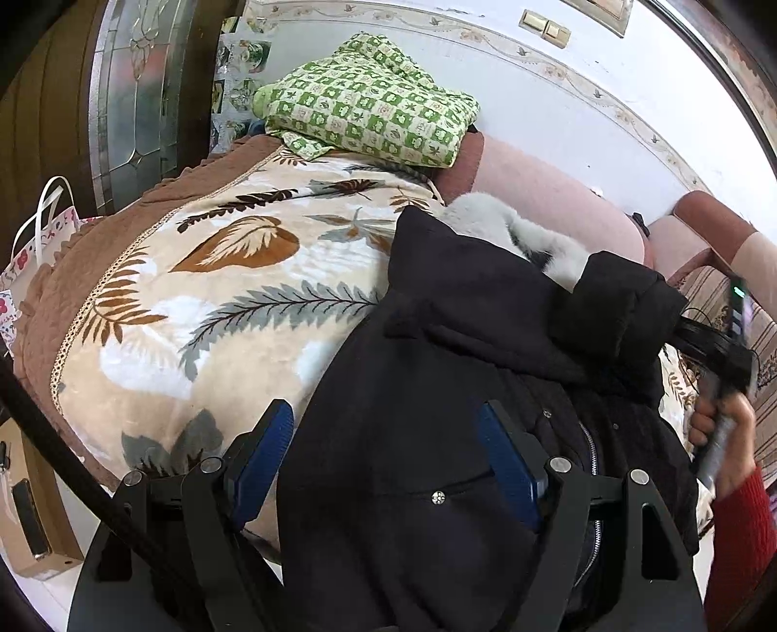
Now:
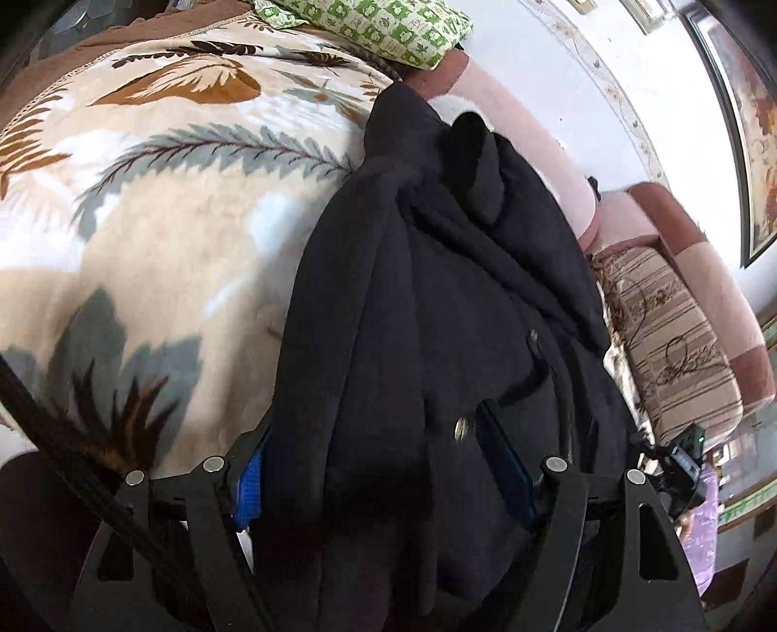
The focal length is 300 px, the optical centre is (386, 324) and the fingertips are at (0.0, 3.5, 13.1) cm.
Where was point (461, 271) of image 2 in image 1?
[464, 369]
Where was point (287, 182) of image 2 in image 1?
[323, 329]
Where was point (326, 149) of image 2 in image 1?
[356, 289]
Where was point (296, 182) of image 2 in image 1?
[330, 327]
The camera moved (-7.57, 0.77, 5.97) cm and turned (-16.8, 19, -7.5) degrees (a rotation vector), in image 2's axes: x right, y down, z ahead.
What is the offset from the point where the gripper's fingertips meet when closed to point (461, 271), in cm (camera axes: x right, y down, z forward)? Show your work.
Same point in image 1: (464, 369)
Lens distortion: small
Without the rotation = (464, 369) rotated by (16.8, -19, 7.5) degrees = (362, 283)
Disparity in x = 362 - 461 = -99 px
Pixels from centre = 362 - 386 = -24 px
Depth = (focal length × move right - pixels from centre × move ahead) / disparity = (300 × (-7.57) - (-24) × 5.97) / (-99) = (-2271 - (-143.28)) / (-99) = -2127.72 / (-99) = 21.5 cm
Right of the camera ≈ 5.5 cm
Down from the camera ≈ -4.0 cm
Offset = (right, down, depth) - fingertips = (5.5, -4.0, 21.5) - (0.0, 3.5, 13.1) = (5.5, -7.5, 8.4) cm
Would closing now pinch that exact spot? no
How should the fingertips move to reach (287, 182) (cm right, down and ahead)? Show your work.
Same point in image 1: (323, 329)
Lens distortion: too large to triangulate
Depth by eye ≈ 17.2 cm
Right of the camera ≈ -6.5 cm
Down from the camera ≈ -9.3 cm
Offset = (right, down, depth) - fingertips = (-6.5, -9.3, 17.2) - (0.0, 3.5, 13.1) = (-6.5, -12.8, 4.1) cm
Would closing now pinch that exact spot? no
